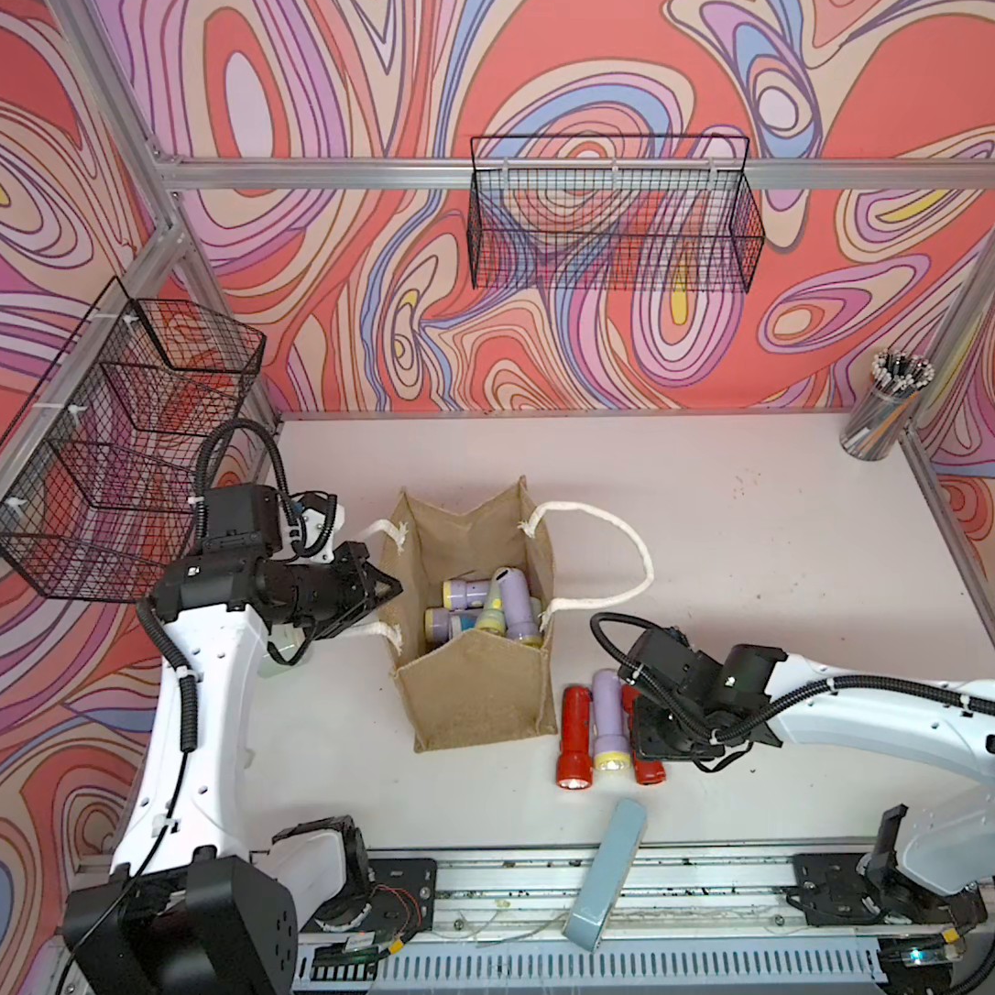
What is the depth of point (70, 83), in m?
0.774
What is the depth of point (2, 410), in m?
0.660
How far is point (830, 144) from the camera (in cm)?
90.4
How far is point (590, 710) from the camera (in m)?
0.871
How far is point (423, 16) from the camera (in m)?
0.792
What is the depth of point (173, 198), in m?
0.913
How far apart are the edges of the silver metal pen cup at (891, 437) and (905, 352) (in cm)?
13.8
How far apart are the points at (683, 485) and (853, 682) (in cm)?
60.7
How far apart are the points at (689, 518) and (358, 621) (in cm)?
57.6
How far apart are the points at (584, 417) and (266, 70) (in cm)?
71.5
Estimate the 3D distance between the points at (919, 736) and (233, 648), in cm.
49.7
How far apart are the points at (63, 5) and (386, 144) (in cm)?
35.9
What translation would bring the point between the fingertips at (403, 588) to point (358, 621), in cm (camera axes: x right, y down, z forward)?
-3.0, 2.3, -6.8
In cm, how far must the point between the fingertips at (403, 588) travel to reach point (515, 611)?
15.7
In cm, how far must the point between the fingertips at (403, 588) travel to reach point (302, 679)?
27.8
